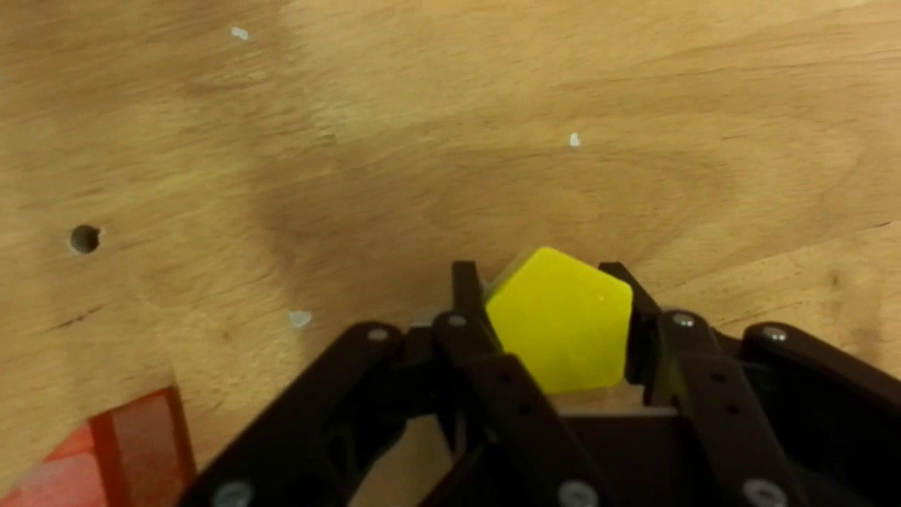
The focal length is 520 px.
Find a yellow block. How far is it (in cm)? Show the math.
Pixel: (558, 307)
Edge pixels: (490, 293), (625, 354)
Size in pixels = sqrt((625 - 490)^2 + (354 - 293)^2) = 148 px
True size ≈ 3.9 cm
Distance = focal length * true size / size in pixels = 520 * 3.9 / 148 = 13.7 cm
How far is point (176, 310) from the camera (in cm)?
17.3
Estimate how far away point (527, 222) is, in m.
0.177
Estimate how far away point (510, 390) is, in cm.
9.3
